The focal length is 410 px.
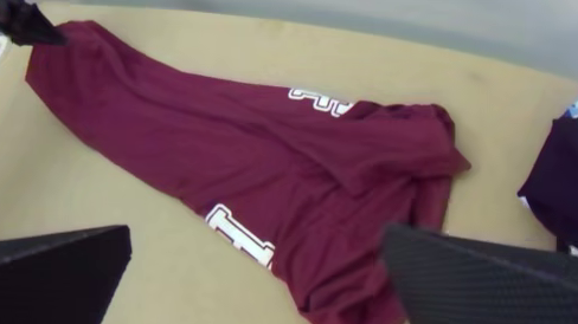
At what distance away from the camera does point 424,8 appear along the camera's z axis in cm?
60.8

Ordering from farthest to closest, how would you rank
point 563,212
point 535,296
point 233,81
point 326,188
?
point 233,81 > point 326,188 > point 563,212 > point 535,296

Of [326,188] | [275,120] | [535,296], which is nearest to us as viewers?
[535,296]

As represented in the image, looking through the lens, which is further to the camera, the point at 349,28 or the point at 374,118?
the point at 349,28

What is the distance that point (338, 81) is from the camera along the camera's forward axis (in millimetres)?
516

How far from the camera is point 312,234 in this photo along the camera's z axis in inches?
15.38

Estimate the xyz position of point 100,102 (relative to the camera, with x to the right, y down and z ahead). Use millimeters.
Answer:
(-283, -88, 561)

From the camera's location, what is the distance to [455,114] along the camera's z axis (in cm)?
46.2

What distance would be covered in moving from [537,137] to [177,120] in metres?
0.46

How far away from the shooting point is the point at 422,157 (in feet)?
1.32

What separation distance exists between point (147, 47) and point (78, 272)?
60.7cm

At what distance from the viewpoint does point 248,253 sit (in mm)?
422

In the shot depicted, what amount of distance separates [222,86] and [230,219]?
191 millimetres

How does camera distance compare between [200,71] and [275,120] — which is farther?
[200,71]

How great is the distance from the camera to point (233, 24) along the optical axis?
60.5 centimetres

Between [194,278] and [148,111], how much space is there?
244 mm

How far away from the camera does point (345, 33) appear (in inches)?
21.88

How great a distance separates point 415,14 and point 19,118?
27.78 inches

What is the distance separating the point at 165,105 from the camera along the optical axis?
1.731 feet

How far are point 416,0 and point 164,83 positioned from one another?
1.371 ft

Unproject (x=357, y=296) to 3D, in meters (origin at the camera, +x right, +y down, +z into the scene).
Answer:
(0.062, 0.122, 0.352)

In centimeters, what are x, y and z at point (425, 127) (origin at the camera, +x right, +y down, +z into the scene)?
(14.6, -3.6, 41.6)

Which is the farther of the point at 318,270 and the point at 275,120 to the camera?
the point at 275,120
